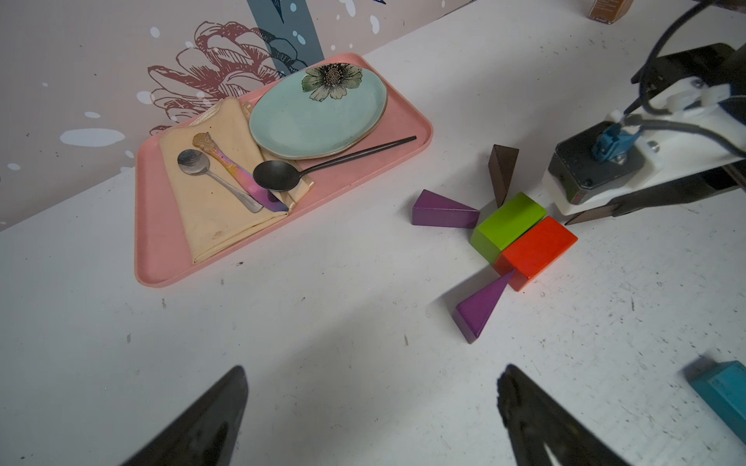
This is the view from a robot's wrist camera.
Sideways and up-down adjustment to point the claw at the teal plate at (322, 109)?
a: 2.9 inches right, 2.3 inches up
b: 2.9 inches right, 2.3 inches down
c: 2.9 inches left, 2.3 inches down
d: 2.9 inches left, 2.3 inches up
d

